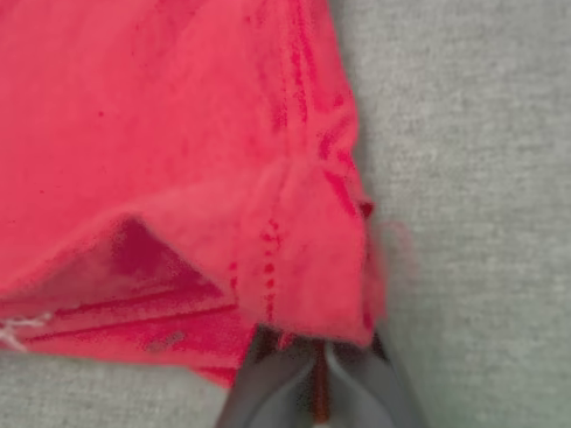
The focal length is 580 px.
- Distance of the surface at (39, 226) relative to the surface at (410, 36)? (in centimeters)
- ~9.7 cm
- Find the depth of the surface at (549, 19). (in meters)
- ~0.120 m
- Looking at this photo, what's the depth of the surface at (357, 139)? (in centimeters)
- ~11.7 cm
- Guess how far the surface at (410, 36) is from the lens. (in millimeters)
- ~128 mm
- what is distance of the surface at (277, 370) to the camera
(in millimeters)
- ~80 mm
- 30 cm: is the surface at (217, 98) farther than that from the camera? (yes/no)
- No
